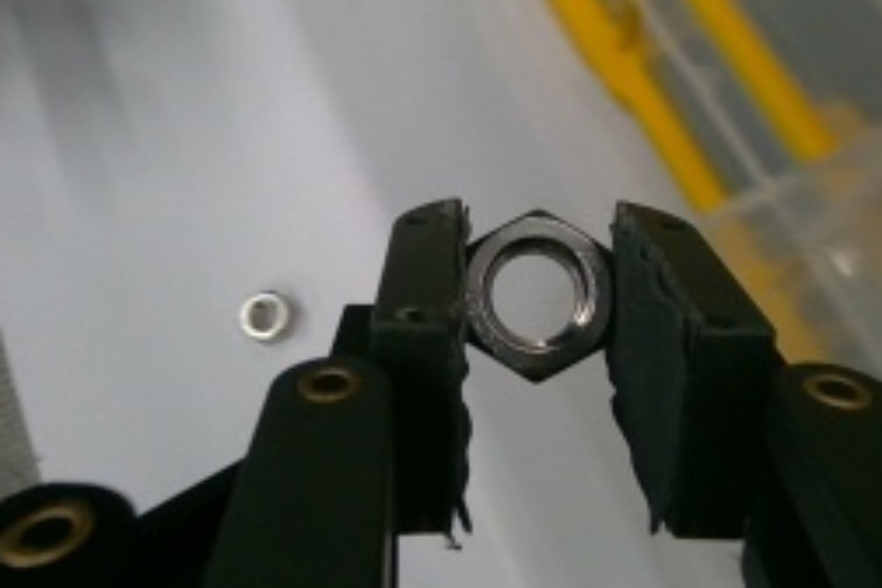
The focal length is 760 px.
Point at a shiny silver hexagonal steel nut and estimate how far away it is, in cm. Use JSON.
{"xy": [537, 232], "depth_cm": 10.1}
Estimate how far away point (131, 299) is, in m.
0.356
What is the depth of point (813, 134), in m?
0.221
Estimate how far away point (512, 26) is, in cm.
38.5
